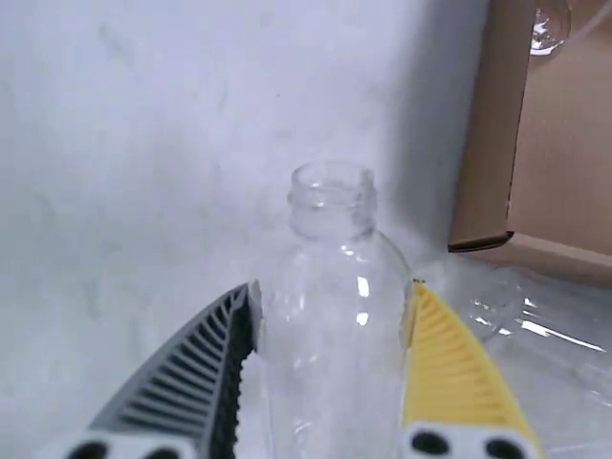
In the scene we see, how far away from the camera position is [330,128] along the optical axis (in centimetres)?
20.9

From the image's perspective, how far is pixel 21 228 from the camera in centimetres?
18.9

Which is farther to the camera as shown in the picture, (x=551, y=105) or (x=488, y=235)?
(x=551, y=105)

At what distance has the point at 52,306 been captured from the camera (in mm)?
186

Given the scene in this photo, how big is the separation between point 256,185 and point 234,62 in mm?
62

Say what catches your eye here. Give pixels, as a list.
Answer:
- clear bottle [331, 230]

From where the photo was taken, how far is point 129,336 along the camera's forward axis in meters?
0.187

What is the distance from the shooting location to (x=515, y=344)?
0.659 ft

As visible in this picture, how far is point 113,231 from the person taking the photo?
19.3 cm

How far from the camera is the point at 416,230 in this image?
20.5 cm

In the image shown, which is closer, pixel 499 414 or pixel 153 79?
pixel 499 414

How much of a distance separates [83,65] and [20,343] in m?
0.128

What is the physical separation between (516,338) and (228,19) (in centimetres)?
20.5

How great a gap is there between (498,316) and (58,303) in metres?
0.197

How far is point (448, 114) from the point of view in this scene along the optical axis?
216 mm

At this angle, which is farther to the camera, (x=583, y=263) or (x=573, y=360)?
(x=573, y=360)

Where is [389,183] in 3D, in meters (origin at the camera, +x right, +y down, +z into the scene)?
(0.040, -0.023, 0.208)

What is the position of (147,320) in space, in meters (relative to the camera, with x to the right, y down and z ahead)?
(-0.070, 0.040, 0.189)
